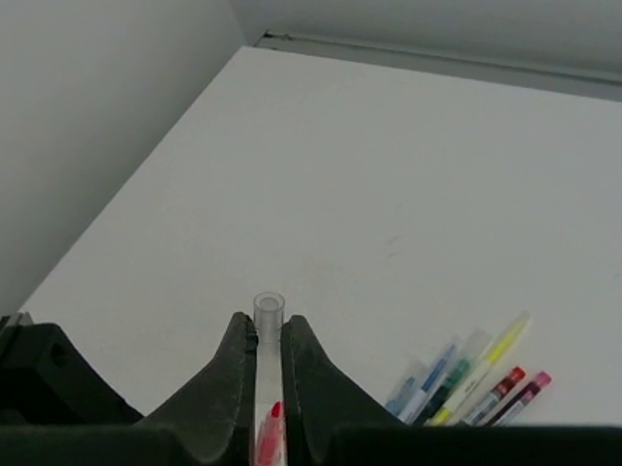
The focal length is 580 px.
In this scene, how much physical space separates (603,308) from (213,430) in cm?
43.5

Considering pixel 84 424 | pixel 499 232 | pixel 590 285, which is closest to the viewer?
pixel 84 424

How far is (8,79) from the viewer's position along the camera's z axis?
0.637m

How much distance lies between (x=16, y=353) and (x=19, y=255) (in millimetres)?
601

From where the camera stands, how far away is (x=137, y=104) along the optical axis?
792mm

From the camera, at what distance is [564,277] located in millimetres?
466

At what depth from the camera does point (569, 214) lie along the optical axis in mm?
498

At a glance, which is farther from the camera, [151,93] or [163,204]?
[151,93]

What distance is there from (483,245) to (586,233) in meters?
0.081

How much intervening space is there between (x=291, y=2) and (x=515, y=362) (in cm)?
58.6

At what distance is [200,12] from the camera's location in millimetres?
836

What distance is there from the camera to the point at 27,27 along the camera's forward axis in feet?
2.092

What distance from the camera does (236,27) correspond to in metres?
0.902

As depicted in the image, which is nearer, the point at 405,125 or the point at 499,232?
the point at 499,232

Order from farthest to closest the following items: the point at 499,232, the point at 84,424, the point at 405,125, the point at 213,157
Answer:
1. the point at 213,157
2. the point at 405,125
3. the point at 499,232
4. the point at 84,424

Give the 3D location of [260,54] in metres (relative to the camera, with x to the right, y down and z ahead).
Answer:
(-0.068, -0.240, 0.776)

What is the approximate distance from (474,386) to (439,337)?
0.165ft

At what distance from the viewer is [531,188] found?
52.5cm

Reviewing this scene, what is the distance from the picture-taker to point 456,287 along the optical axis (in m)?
0.487

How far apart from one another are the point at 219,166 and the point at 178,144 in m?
0.083

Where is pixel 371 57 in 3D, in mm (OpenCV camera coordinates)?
(78, -227, 754)

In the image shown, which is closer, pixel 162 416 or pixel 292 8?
pixel 162 416

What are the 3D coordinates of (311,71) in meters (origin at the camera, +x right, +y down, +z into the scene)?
(0.000, -0.202, 0.722)
